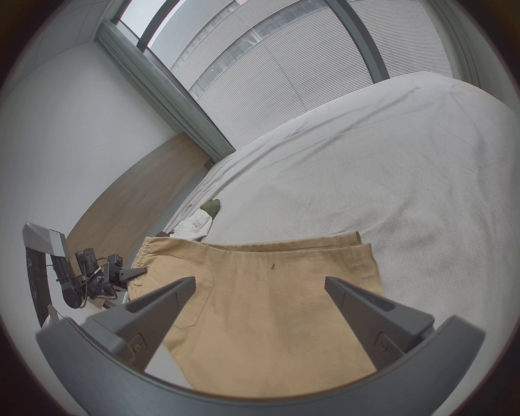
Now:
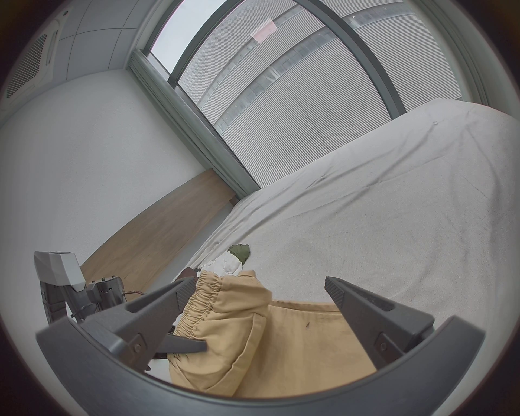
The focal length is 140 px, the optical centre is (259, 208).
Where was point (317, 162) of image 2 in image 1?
[293, 121]
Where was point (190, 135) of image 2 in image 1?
[160, 99]
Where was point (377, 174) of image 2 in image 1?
[351, 123]
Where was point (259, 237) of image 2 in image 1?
[230, 191]
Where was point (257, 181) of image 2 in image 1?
[233, 145]
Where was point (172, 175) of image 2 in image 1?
[142, 142]
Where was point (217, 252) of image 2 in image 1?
[190, 213]
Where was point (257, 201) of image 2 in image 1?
[231, 161]
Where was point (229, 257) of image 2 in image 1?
[199, 213]
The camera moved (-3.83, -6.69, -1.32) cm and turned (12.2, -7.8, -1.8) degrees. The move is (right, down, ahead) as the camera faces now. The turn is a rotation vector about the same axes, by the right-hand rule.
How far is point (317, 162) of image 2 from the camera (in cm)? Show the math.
Same point in image 1: (293, 121)
Lens distortion: too large to triangulate
Estimated depth ≈ 87.9 cm
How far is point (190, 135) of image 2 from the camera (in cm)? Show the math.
Same point in image 1: (160, 99)
Lens distortion: too large to triangulate
Estimated depth ≈ 120.8 cm
